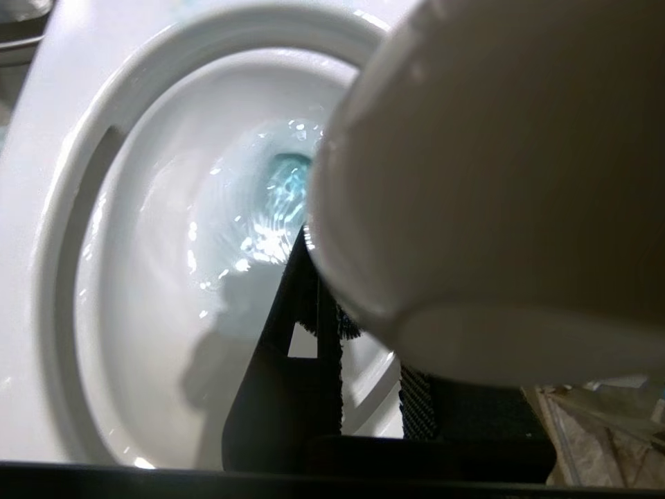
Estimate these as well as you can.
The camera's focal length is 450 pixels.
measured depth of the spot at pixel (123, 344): 36.9 cm
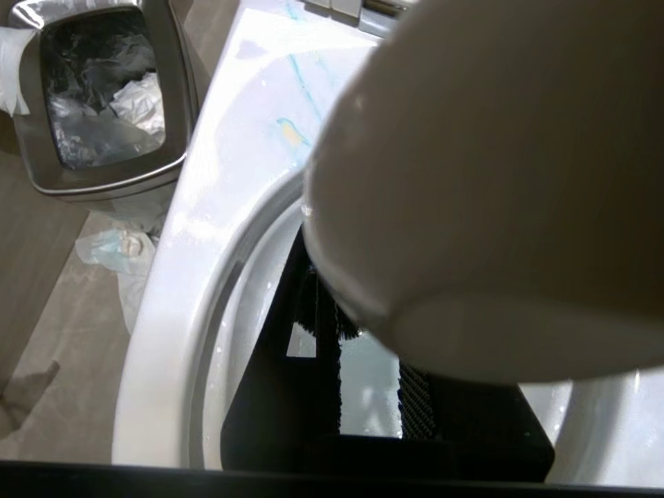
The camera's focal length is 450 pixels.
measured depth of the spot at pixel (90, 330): 70.1 cm
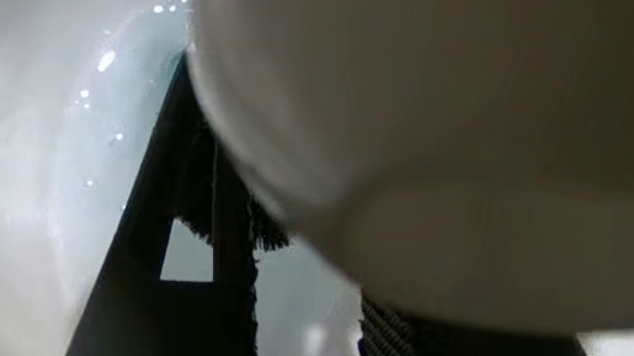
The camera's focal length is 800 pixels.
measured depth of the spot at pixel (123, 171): 42.0 cm
